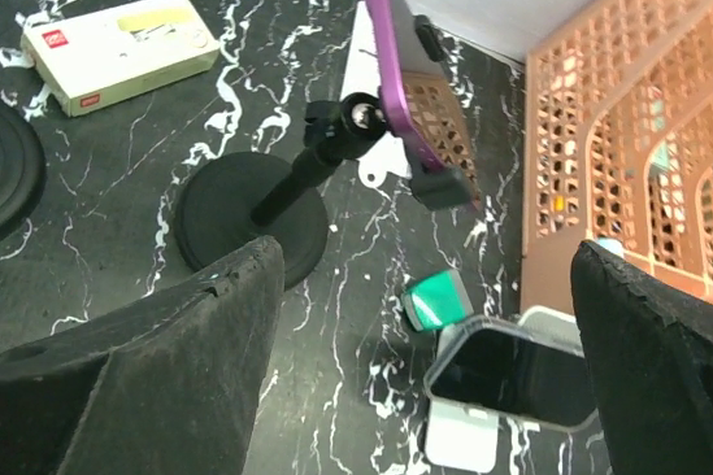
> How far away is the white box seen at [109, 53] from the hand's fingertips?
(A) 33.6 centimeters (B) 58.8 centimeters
A
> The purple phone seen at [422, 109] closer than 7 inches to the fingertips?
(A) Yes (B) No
A
